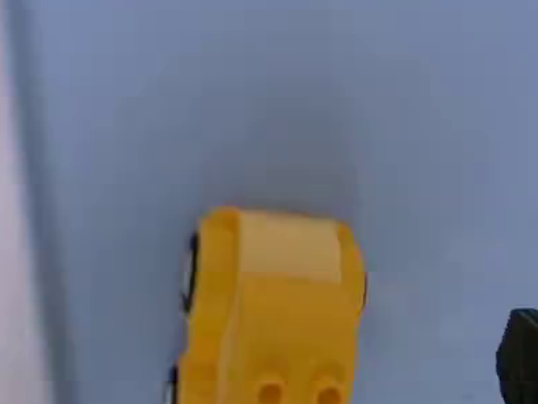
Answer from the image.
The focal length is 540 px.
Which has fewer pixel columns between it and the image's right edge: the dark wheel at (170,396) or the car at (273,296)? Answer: the car
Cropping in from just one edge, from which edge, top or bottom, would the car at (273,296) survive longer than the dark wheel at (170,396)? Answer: bottom
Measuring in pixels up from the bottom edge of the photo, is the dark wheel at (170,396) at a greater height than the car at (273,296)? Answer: no
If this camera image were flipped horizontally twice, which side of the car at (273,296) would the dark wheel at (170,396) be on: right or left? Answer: left
